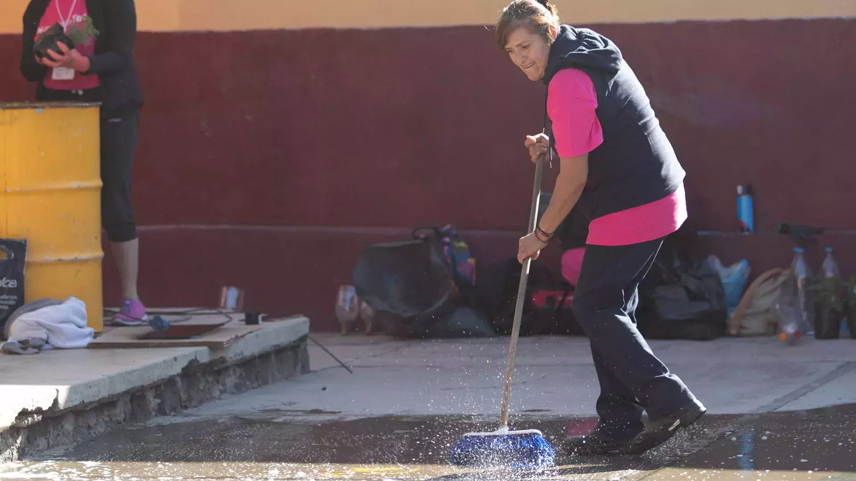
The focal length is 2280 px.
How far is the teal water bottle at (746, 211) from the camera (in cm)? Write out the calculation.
Edge pixels: (744, 184), (746, 232)
Physical size ≈ 30.9 cm
Size in pixels = √((746 - 744)² + (232 - 184)²) = 48 px
Depth = focal length × physical size / size in pixels = 2280 × 30.9 / 48 = 1467.8 cm
